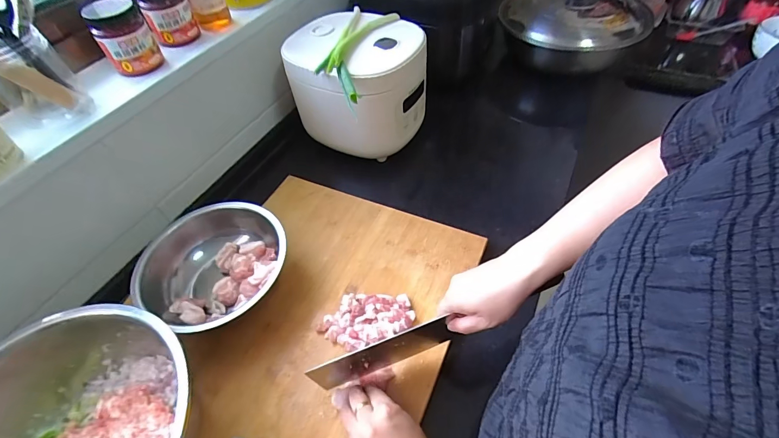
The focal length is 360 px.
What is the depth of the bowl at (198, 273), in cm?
53.1
